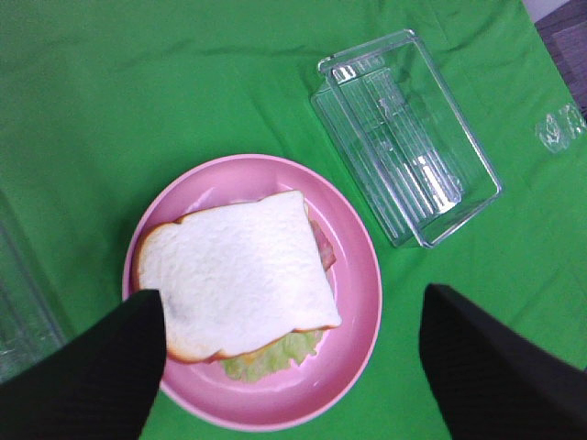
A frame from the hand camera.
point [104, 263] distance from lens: 0.324 meters
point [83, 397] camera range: 0.076 meters
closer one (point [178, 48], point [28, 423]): point [28, 423]
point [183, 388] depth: 0.309 meters
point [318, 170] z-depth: 0.429 meters
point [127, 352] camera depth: 0.095 meters
